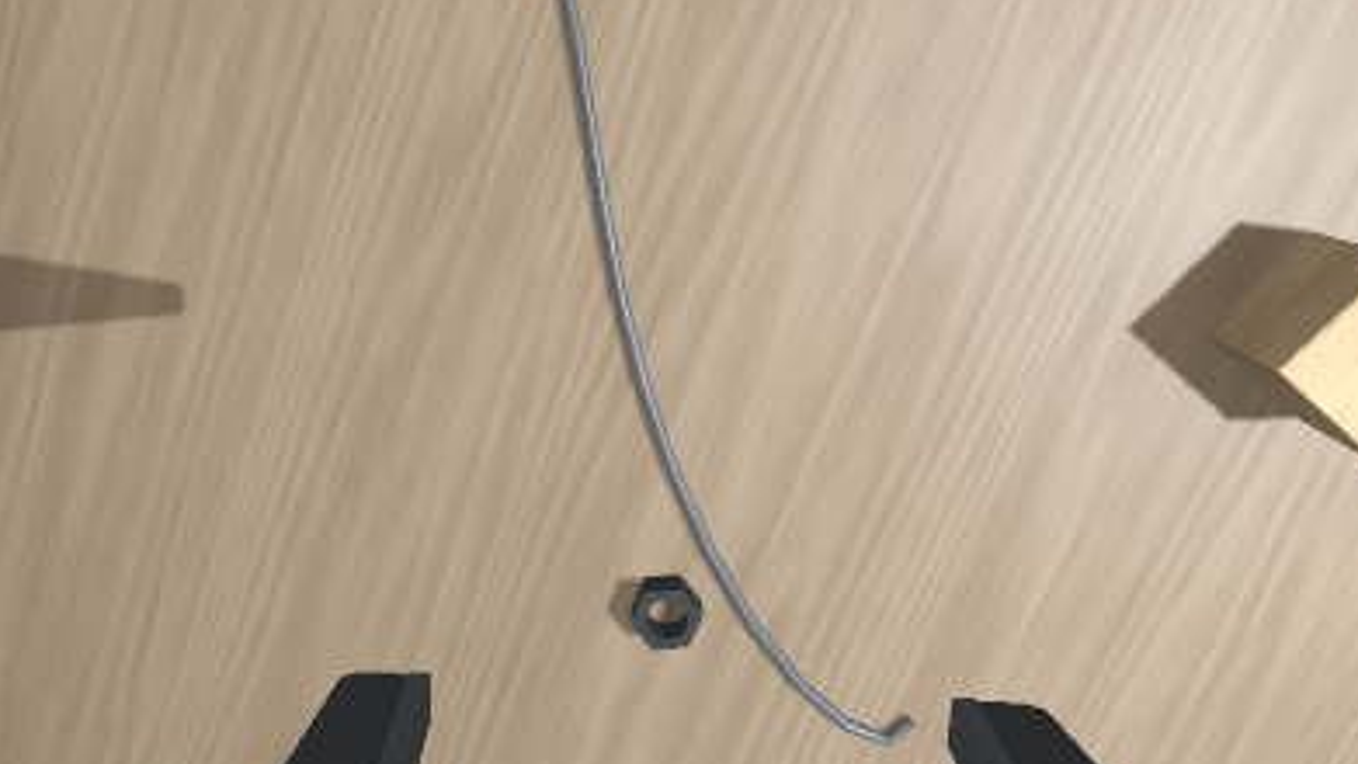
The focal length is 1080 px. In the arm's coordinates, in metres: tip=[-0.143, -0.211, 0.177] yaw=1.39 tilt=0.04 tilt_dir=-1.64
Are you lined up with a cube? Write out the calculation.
Cube: pixel (1349, 345)
Going straight down, the gripper lands at: (668, 312)
Error right in the picture ~ 0.139 m
Error up in the picture ~ 0.008 m, ignoring height (the point only appears below the landing spot because of the viewpoint)
Picture right, in the arm's axes = (cos(yaw), sin(yaw)) = (cos(1.39), sin(1.39)) = (0.180, 0.984)
Picture up, in the arm's axes = (-sin(yaw), cos(yaw)) = (-0.984, 0.180)
Move = error right * picture right + error up * picture up = 0.139 * (0.180, 0.984) + 0.008 * (-0.984, 0.180) = (0.017, 0.138) m
New position = tip + move = (-0.143, -0.211) + (0.017, 0.138) = (-0.126, -0.073) m
Distance to move = sqrt(0.017**2 + 0.138**2) = 0.139 m
Lined up (within 0.02 m)? 0.139 >= 0.02, so no
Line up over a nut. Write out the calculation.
Nut: pixel (665, 630)
Going straight down, the gripper lands at: (668, 312)
Error right in the picture ~ 0.004 m
Error up in the picture ~ -0.083 m
Picture right, in the arm's axes = (cos(yaw), sin(yaw)) = (cos(1.39), sin(1.39)) = (0.180, 0.984)
Picture up, in the arm's axes = (-sin(yaw), cos(yaw)) = (-0.984, 0.180)
Move = error right * picture right + error up * picture up = 0.004 * (0.180, 0.984) + (-0.083) * (-0.984, 0.180) = (0.082, -0.011) m
New position = tip + move = (-0.143, -0.211) + (0.082, -0.011) = (-0.061, -0.222) m
Distance to move = sqrt(0.082**2 + (-0.011)**2) = 0.083 m
Lined up already (within 0.02 m)? 0.083 >= 0.02, so no
